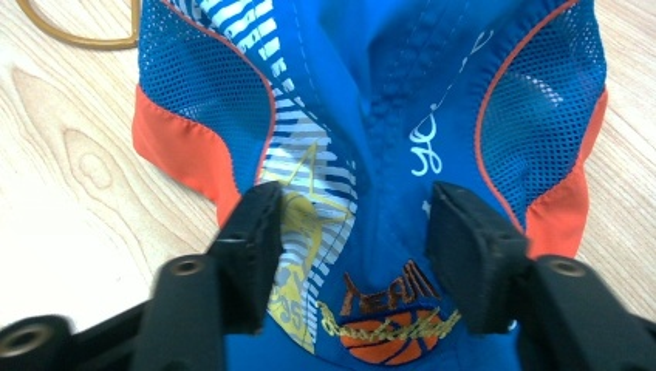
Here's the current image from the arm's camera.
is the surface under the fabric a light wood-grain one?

yes, it's pale wood grain

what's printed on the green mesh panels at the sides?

the mesh panels are blue, not green, and i don't see any print on them

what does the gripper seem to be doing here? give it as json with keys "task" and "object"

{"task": "handling or picking up a piece of fabric", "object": "blue fabric item with mesh side panels"}

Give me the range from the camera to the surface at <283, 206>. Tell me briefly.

90 mm, roughly.

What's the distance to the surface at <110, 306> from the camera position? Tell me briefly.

The camera is 161 mm from the surface at <110, 306>.

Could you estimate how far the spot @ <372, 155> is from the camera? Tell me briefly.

Maybe 78 mm.

